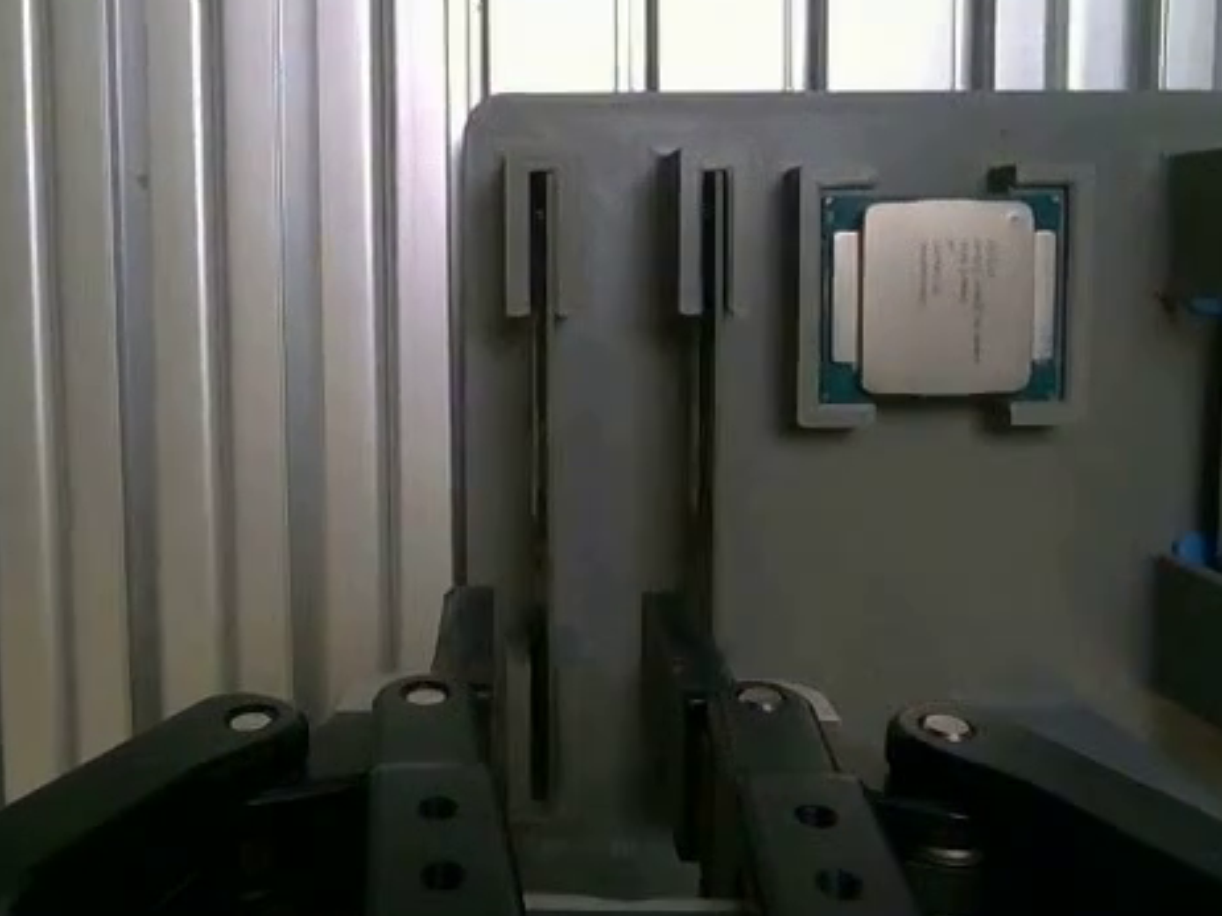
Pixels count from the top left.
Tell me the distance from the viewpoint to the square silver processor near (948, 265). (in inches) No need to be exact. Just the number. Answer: 9
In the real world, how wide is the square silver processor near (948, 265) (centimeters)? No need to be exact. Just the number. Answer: 4
